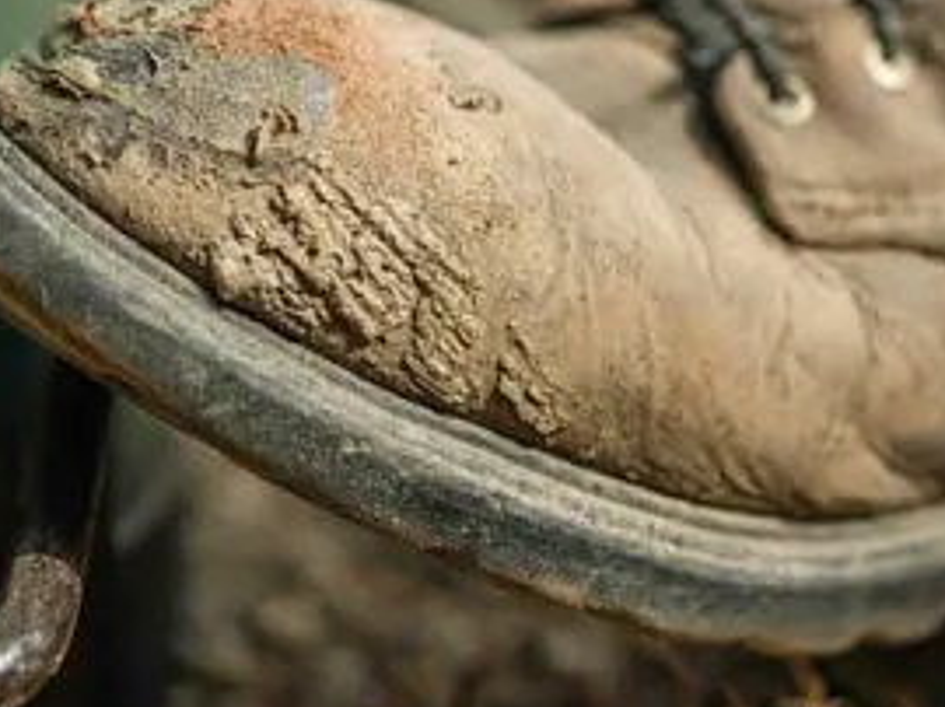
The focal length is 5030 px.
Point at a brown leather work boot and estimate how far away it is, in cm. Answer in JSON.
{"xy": [894, 82], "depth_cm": 101.9}
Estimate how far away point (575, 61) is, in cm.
101.8
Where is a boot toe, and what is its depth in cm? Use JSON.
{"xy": [288, 159], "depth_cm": 92.0}
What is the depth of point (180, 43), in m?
0.931
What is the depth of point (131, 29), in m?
0.932
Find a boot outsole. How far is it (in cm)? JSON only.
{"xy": [593, 516], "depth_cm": 94.4}
